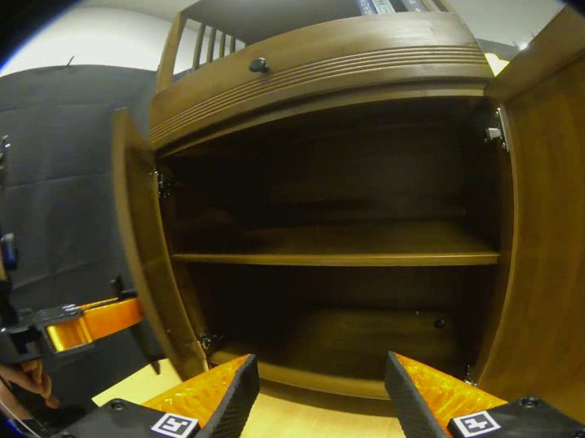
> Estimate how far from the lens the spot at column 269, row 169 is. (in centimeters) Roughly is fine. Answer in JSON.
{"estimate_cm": 67}
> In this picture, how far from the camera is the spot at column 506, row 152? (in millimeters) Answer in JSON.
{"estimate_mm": 185}
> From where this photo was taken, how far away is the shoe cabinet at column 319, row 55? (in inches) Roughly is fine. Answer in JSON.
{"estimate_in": 10}
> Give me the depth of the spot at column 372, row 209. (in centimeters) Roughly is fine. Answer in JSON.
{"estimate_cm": 59}
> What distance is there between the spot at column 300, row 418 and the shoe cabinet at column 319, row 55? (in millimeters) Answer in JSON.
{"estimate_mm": 685}
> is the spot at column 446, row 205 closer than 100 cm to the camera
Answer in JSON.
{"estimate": true}
